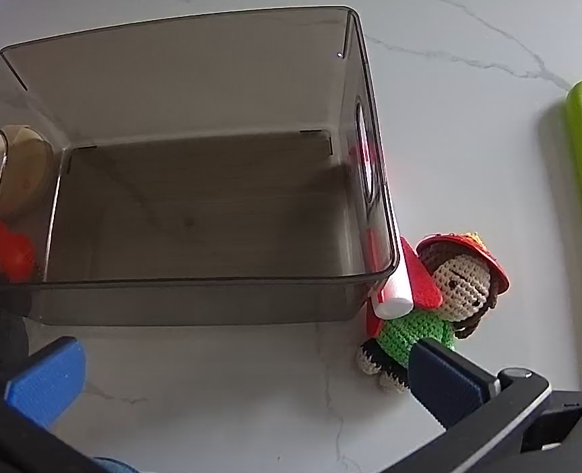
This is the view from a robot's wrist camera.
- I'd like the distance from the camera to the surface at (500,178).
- 444 mm
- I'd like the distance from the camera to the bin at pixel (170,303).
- 334 mm
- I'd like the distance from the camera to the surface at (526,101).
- 478 mm
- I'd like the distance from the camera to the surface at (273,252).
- 418 mm
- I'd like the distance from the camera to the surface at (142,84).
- 391 mm
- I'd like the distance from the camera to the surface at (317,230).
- 425 mm
